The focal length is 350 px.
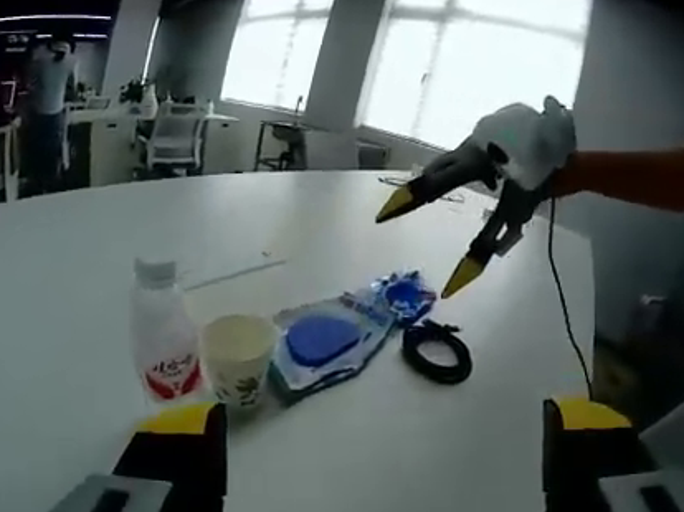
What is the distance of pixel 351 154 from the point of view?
1857mm

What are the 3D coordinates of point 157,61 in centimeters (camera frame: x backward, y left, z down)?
(-516.8, 361.6, -359.6)

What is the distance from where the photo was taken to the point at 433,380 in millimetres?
411

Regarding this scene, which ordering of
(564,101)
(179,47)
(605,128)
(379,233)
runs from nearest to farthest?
(379,233), (605,128), (564,101), (179,47)

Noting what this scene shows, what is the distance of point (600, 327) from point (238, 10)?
5384 mm

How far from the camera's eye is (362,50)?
108.24 inches

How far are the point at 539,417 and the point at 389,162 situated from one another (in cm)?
268.7

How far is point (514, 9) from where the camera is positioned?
188.6 centimetres

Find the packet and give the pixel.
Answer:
(402, 298)

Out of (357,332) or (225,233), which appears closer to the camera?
(357,332)

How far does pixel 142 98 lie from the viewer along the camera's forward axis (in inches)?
105.41

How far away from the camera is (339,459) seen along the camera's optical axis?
0.285 meters

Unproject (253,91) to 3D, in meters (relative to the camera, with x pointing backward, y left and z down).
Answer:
(-3.809, 1.122, -1.977)

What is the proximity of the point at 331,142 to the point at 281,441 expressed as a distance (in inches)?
64.62

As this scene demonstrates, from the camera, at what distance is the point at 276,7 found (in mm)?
3379

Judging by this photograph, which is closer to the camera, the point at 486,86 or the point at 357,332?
the point at 357,332

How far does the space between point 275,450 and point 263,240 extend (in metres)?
0.485

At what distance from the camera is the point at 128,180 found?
2.730m
